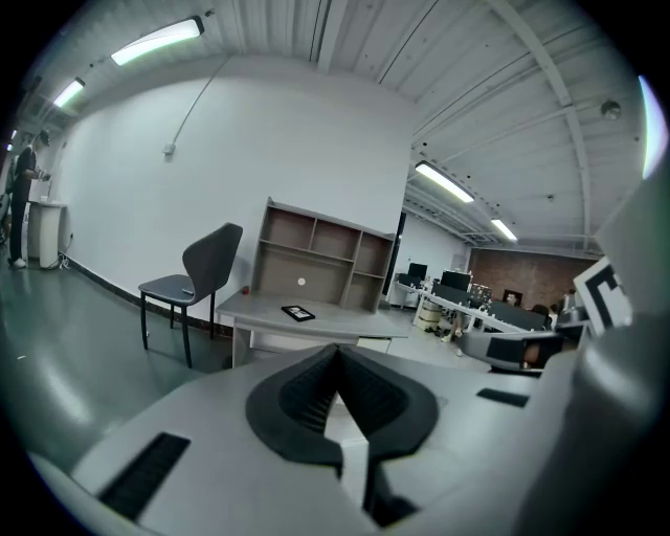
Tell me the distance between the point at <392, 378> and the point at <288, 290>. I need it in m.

About 1.092 metres, straight-line.

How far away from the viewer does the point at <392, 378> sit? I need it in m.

Around 0.062 metres.

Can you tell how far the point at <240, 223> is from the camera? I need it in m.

The camera is 0.967 metres from the point at <240, 223>.

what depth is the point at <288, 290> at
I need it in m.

Maybe 1.090 metres.

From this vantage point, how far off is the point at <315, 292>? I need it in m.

I'd estimate 1.134 metres.

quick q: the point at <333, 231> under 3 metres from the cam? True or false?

True

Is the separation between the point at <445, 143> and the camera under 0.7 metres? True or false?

False

